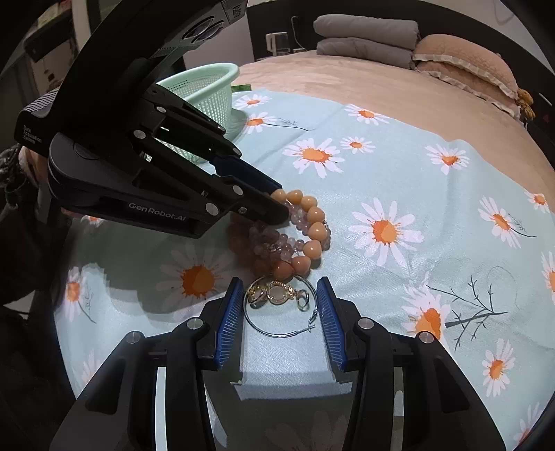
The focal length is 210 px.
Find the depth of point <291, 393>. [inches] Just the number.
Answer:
3.2
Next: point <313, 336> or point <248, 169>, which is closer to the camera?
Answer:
point <313, 336>
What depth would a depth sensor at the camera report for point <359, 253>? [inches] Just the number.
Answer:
5.0
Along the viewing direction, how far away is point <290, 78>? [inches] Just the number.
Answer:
16.5
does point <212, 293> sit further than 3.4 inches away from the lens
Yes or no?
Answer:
Yes.
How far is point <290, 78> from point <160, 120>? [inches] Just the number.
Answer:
18.0
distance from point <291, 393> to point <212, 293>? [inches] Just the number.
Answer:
2.9
